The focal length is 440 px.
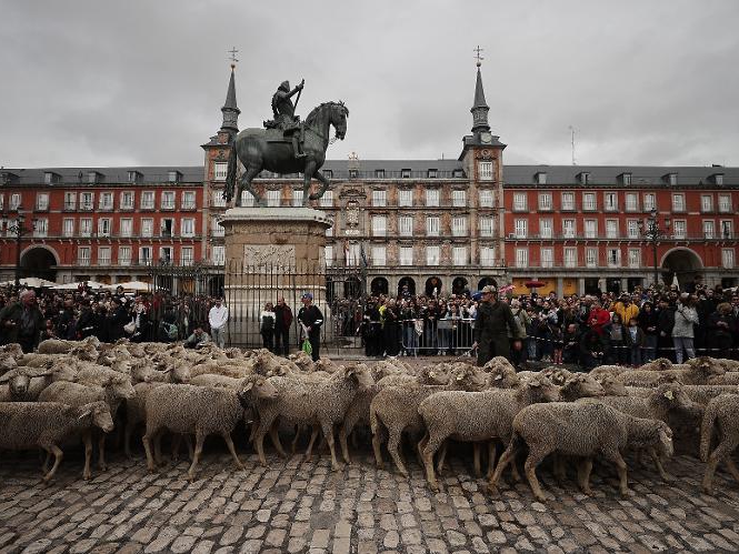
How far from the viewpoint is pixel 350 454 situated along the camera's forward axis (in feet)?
17.0

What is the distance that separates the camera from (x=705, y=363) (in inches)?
233

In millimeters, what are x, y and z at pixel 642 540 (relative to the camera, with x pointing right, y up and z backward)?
(2057, -1981, -3277)

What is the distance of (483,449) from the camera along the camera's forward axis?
511 centimetres

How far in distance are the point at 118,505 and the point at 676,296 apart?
11970 millimetres

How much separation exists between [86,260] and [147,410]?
5233cm

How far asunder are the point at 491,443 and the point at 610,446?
111 centimetres

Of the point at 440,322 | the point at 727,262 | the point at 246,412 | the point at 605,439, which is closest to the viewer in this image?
the point at 605,439

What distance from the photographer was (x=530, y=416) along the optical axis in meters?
4.14

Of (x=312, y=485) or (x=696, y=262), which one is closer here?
(x=312, y=485)

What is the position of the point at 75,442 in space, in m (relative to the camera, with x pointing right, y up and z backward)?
(-3.18, -1.79, -4.78)

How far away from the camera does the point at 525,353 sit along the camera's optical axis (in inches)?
415

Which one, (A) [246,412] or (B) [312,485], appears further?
(A) [246,412]

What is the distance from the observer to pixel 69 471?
4659mm

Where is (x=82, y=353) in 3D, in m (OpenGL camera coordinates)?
(-4.57, -1.22, -7.05)

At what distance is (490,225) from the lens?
154 ft

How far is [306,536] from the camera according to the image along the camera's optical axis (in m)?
3.32

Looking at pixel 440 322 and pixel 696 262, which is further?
pixel 696 262

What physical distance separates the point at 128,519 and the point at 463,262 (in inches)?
1757

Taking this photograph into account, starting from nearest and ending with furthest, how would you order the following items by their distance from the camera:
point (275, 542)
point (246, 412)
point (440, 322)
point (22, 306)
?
point (275, 542) < point (246, 412) < point (22, 306) < point (440, 322)

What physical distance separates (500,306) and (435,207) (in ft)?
134

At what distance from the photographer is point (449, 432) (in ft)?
14.2

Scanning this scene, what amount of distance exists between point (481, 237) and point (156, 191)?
3619 centimetres
